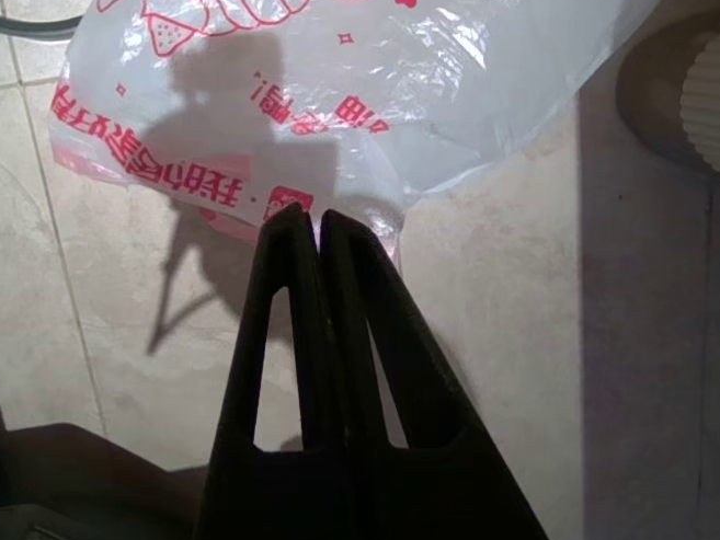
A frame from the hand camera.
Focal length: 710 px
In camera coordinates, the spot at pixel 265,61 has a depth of 49 cm.
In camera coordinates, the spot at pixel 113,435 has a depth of 67 cm.
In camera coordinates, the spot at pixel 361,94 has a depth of 50 cm.
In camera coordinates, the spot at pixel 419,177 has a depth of 58 cm.
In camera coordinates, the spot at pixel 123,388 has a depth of 66 cm.
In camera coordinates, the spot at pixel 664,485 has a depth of 82 cm.
